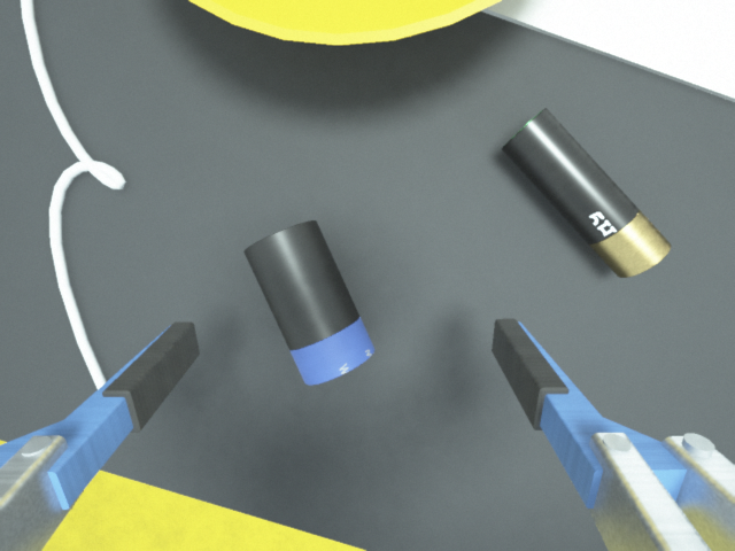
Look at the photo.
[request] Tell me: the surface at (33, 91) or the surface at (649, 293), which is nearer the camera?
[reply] surface at (649, 293)
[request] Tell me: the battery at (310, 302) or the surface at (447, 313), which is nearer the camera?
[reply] battery at (310, 302)
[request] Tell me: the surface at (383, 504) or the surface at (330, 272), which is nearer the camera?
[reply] surface at (330, 272)
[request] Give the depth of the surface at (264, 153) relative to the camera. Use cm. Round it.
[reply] 18
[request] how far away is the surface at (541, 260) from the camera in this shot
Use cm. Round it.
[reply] 17
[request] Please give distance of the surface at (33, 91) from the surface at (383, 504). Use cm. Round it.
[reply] 26
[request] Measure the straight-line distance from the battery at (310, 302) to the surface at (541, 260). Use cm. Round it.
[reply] 10
